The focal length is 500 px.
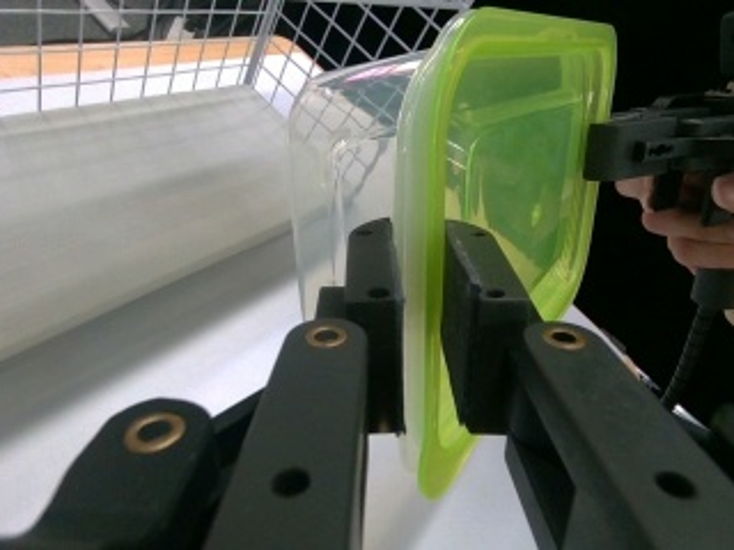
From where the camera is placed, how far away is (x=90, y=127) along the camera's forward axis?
1.216 feet

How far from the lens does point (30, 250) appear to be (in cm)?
28.8

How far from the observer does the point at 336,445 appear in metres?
0.055

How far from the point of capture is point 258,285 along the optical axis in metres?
0.356

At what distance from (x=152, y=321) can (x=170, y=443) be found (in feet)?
0.871

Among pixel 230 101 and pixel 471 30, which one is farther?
pixel 230 101

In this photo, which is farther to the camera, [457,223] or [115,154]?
[115,154]

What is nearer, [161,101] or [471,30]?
[471,30]

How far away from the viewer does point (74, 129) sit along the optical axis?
36.2 centimetres

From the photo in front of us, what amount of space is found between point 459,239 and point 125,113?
0.382 m

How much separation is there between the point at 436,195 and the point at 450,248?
0.011 metres

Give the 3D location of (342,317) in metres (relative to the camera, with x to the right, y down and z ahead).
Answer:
(-0.004, 0.007, 0.088)

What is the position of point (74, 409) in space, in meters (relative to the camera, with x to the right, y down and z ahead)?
(-0.146, 0.067, 0.252)

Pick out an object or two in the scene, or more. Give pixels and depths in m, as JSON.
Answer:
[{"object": "container", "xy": [505, 147], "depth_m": 0.183}]

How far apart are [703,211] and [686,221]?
1.9cm

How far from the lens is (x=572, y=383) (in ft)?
0.214

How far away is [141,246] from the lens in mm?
325

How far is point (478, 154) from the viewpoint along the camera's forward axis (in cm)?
17.4
